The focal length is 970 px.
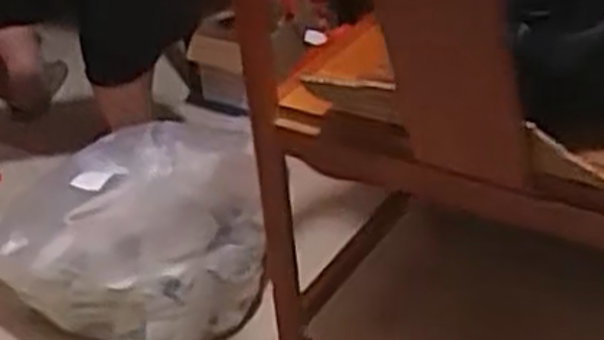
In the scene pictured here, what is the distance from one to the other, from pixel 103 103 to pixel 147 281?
25.10 inches

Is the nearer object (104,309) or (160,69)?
(104,309)

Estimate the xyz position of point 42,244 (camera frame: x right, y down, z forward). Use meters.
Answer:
(-0.353, 0.100, 1.342)

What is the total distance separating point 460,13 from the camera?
88.1 centimetres

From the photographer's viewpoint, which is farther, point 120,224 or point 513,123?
point 120,224

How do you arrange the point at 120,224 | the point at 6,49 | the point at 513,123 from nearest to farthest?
the point at 513,123
the point at 120,224
the point at 6,49

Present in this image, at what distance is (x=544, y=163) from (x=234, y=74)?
43.08 inches

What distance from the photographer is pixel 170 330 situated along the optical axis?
134.8 centimetres

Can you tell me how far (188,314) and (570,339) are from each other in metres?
0.502

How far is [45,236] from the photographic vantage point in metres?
1.343

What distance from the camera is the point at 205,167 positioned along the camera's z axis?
4.387ft

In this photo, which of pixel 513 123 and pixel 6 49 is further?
pixel 6 49

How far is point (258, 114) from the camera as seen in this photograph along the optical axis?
1.060 m

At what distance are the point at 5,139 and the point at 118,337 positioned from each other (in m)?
0.732

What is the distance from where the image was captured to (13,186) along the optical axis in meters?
1.753

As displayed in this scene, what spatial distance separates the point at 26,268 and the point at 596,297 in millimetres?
761

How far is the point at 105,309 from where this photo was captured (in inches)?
52.55

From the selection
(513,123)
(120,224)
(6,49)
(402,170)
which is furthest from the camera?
(6,49)

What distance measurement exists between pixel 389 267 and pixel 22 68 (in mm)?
902

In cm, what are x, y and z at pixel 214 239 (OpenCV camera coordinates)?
(-12.0, 9.5, 134.6)

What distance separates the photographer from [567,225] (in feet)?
2.964

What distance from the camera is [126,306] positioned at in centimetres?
131.4

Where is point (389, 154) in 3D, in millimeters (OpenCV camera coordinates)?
(89, -16, 982)
